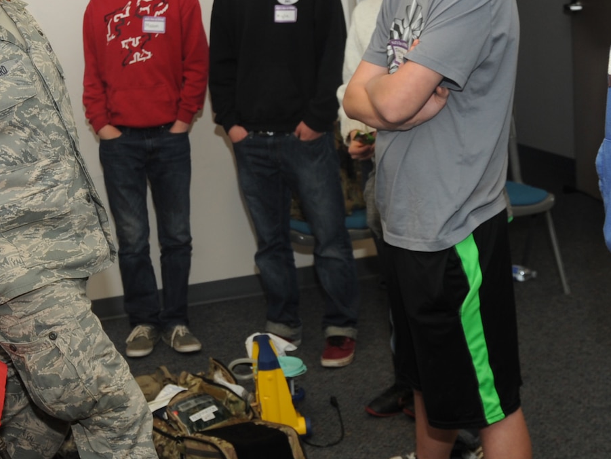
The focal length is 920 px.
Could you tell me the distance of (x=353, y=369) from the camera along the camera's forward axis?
3.64 metres

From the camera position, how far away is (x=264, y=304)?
447 centimetres

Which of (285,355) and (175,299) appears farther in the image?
(175,299)

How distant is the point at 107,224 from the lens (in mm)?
2158

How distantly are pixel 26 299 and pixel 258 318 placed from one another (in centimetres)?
245

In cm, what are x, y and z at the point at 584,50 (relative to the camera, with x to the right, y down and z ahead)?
(155, -100, 546)

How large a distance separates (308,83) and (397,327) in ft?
5.73

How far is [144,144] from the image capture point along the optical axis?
153 inches

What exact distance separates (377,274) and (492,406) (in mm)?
2658

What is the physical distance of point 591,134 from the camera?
5.49 m

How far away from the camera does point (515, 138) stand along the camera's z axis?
450 centimetres

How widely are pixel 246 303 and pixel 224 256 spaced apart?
0.84 feet

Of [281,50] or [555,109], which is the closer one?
[281,50]

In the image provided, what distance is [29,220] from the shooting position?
1.88 m

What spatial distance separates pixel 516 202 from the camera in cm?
412

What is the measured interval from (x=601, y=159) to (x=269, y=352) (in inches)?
61.6

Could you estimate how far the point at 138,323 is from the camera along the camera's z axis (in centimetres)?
406

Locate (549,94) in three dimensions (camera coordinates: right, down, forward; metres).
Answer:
(1.53, -0.85, 6.10)

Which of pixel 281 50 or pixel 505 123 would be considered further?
pixel 281 50

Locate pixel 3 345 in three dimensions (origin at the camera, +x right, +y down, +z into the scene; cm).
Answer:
(-65, 25, 192)

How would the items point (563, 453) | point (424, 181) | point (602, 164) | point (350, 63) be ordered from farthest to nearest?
1. point (350, 63)
2. point (563, 453)
3. point (424, 181)
4. point (602, 164)

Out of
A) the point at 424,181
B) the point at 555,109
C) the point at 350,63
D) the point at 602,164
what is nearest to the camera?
the point at 602,164

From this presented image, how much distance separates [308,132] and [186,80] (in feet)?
1.90
